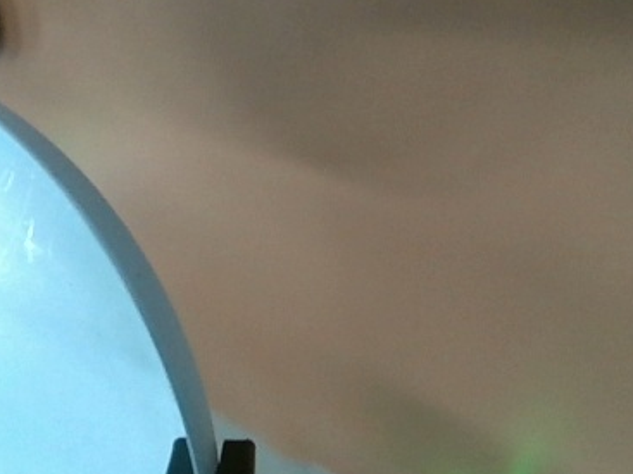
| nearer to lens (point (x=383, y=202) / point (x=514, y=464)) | point (x=383, y=202) |
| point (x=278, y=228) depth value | 21.4 inches |
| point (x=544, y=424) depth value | 20.4 inches |
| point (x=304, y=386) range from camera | 28.8 inches |
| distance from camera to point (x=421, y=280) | 18.9 inches |
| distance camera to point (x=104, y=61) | 20.6 inches |
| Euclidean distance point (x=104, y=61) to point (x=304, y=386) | 15.8 inches |
